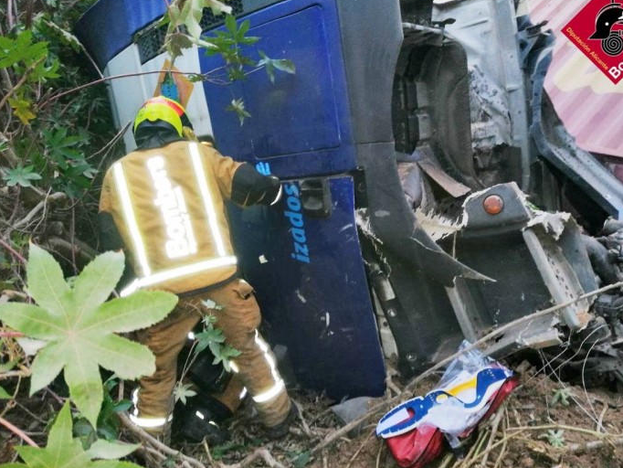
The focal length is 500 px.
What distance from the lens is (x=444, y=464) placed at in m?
1.69

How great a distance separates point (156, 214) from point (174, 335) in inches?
20.3

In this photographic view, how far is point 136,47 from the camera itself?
257 centimetres

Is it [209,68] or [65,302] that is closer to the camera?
[65,302]

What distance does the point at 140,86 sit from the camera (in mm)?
2639

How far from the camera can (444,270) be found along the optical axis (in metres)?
1.92

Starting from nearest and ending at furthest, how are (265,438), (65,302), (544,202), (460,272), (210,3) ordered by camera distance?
(65,302) < (210,3) < (460,272) < (265,438) < (544,202)

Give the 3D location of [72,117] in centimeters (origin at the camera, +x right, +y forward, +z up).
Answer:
(-140, 296, 68)

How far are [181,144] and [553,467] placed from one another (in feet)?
5.91

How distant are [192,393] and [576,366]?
5.21ft

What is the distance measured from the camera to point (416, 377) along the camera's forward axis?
2086 millimetres

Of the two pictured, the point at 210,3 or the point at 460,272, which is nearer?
the point at 210,3

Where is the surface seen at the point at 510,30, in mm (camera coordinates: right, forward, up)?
(1122, 2823, 1147)

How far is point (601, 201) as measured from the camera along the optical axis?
2.82m

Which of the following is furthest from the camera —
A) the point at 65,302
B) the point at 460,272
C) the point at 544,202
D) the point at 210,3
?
the point at 544,202

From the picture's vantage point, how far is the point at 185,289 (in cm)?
209

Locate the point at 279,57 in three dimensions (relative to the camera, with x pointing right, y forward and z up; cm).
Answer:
(-12, 193, 68)

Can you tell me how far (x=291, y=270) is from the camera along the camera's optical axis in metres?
2.21

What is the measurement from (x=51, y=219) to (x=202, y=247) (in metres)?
0.99

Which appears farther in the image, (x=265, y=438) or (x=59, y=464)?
(x=265, y=438)

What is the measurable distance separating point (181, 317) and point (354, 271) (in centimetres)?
76

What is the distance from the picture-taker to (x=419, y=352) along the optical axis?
2092 mm

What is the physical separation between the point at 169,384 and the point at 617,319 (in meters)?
1.91
